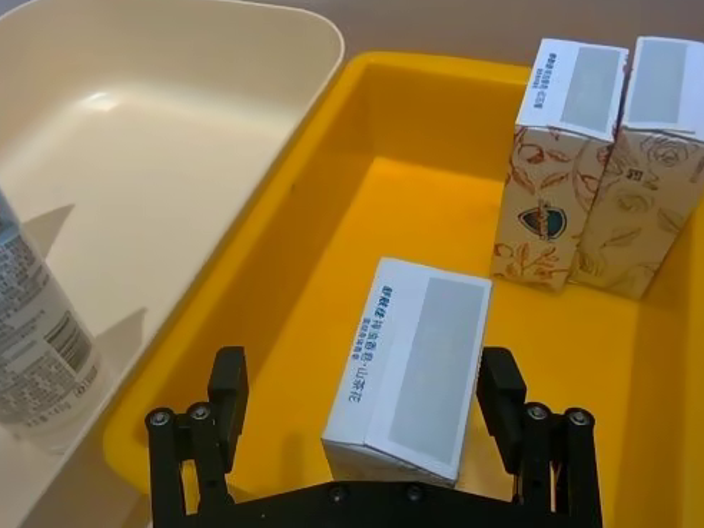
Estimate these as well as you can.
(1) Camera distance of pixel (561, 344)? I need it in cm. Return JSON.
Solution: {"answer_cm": 26.5}
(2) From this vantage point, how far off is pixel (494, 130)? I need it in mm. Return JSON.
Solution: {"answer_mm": 303}
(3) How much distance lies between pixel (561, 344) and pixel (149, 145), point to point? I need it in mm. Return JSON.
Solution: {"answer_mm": 293}
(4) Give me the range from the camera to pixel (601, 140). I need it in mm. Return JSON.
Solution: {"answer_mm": 203}
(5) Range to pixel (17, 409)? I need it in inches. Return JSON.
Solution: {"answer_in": 8.4}
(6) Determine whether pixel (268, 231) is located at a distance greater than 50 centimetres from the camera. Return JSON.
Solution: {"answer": false}
